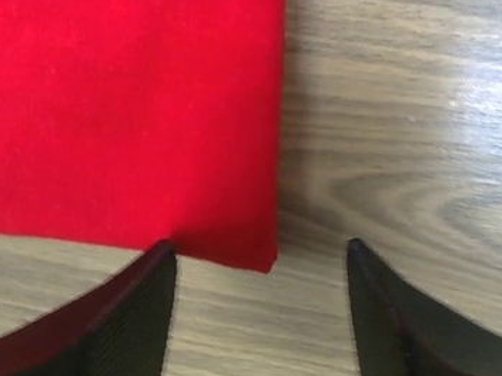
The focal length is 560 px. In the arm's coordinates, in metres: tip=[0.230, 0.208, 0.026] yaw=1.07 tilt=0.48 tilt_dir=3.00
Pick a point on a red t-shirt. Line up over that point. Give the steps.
Red t-shirt: at (49, 20)
Where the gripper would land: (263, 239)
Gap right in the picture ≈ -0.050 m
Gap up in the picture ≈ 0.059 m
Picture right, in the arm's axes = (cos(yaw), sin(yaw)) = (cos(1.07), sin(1.07)) = (0.480, 0.877)
Picture up, in the arm's axes = (-sin(yaw), cos(yaw)) = (-0.877, 0.480)
Move = gap right × picture right + gap up × picture up = -0.050 × (0.480, 0.877) + 0.059 × (-0.877, 0.480) = (-0.076, -0.016) m
Goal = tip + move = (0.230, 0.208) + (-0.076, -0.016) = (0.154, 0.192) m
Length of the move = √((-0.076)² + (-0.016)²) = 0.078 m
Already lined up (within 0.02 m)? 0.078 ≥ 0.02, so no
